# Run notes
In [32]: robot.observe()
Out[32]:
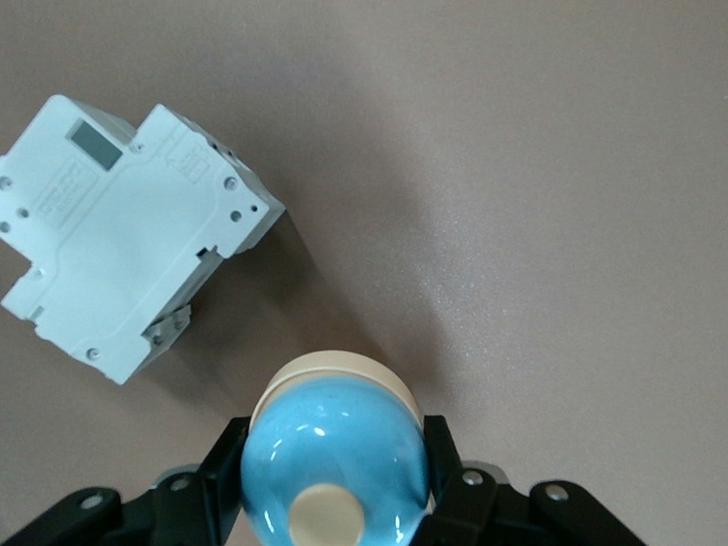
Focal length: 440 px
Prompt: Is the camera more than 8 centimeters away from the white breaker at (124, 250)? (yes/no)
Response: Yes

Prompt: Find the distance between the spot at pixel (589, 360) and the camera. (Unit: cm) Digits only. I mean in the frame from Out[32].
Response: 17.6

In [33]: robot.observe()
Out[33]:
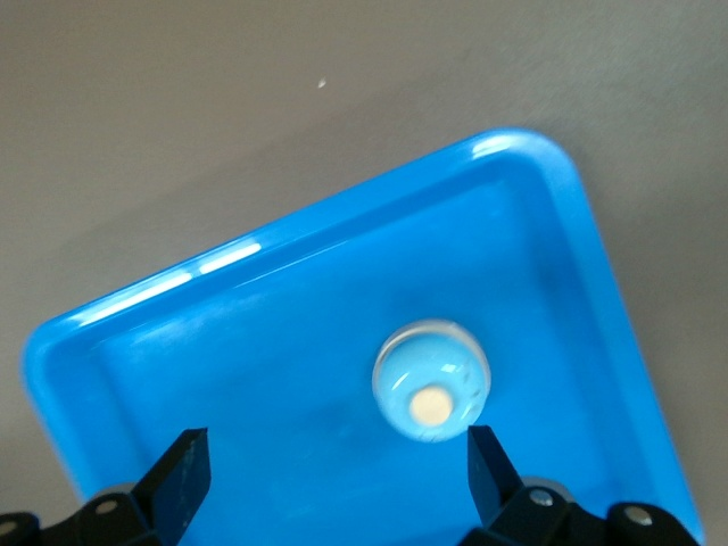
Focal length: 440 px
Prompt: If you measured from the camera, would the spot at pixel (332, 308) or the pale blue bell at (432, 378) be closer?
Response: pale blue bell at (432, 378)

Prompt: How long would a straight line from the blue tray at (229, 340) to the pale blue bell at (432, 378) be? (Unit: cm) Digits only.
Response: 13.0

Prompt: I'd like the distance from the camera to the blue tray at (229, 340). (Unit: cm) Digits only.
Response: 27.3

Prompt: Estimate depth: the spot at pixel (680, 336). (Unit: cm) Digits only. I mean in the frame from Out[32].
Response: 17.6

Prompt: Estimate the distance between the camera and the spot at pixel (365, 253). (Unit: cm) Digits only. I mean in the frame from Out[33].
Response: 25.2

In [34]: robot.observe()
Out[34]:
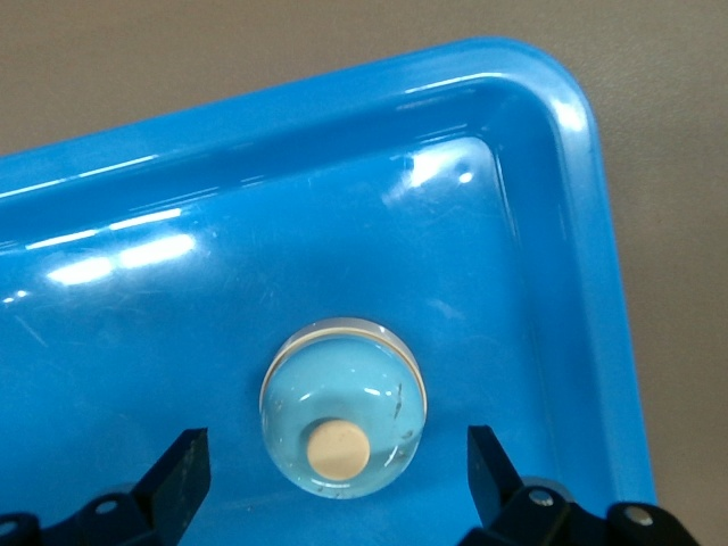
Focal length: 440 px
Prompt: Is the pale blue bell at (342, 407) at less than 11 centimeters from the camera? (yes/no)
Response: No

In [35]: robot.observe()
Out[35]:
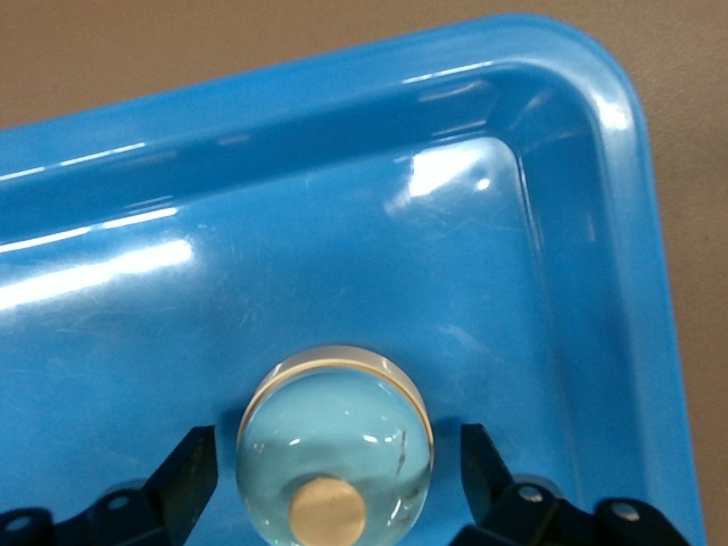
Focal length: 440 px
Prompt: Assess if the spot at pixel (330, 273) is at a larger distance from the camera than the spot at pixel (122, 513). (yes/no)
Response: Yes

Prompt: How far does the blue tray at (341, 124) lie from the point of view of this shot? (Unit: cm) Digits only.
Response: 12.1

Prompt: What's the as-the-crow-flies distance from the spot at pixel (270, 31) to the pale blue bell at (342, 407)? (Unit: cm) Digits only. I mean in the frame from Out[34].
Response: 13.8

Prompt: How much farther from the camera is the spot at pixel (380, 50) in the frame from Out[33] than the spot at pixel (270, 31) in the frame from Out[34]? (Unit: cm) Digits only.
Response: 7.3

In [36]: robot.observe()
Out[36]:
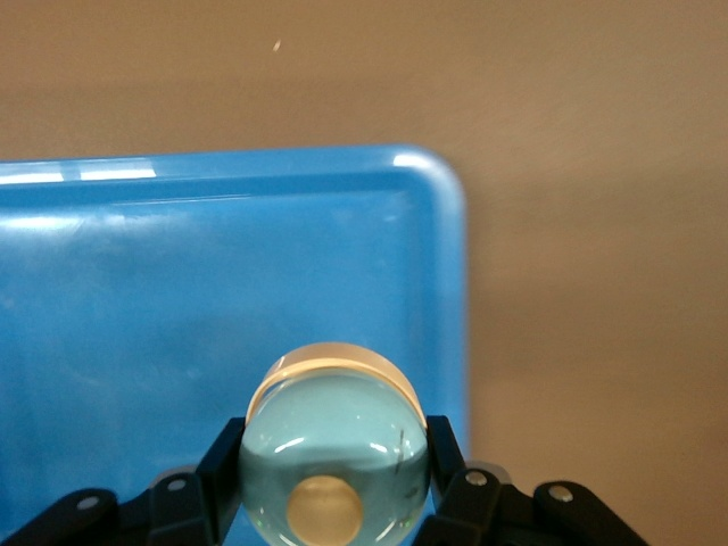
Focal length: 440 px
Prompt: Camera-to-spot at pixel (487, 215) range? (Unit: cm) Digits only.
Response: 27.4

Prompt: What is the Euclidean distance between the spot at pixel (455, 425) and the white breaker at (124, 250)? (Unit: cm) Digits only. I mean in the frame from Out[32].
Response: 13.6

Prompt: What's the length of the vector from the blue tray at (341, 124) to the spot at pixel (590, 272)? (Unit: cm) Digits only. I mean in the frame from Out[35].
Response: 8.3

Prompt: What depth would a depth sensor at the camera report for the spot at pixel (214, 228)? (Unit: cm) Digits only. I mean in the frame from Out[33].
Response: 26.5

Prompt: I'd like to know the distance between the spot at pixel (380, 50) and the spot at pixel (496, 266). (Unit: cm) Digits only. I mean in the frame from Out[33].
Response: 13.3

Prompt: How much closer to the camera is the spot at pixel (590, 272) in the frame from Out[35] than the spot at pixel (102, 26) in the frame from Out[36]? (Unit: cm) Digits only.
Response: 11.5

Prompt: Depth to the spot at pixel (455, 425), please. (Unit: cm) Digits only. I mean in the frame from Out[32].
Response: 17.7

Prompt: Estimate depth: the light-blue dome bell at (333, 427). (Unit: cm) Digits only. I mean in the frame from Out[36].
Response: 12.7

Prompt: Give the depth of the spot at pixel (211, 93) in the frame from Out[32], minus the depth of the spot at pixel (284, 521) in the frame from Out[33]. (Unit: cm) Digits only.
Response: -13.5

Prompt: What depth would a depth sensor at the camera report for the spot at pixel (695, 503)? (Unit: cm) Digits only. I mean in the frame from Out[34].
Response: 19.1

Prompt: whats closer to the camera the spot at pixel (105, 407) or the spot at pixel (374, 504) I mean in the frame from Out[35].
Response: spot at pixel (374, 504)

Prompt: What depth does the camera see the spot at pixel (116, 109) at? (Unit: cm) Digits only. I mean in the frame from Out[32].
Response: 15.5

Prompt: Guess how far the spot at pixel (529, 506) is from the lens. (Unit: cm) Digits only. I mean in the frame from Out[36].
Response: 10.7

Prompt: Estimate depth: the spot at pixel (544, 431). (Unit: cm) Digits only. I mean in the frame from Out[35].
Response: 15.4

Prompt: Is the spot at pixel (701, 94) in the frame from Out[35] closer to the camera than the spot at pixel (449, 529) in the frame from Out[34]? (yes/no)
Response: Yes

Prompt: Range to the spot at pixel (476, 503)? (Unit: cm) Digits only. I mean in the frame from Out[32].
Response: 10.2

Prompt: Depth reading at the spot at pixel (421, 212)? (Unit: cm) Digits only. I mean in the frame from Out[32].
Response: 16.4

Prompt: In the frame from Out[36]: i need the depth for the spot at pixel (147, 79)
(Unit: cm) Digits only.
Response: 24.9

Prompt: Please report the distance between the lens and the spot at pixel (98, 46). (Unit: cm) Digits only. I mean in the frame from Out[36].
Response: 24.5

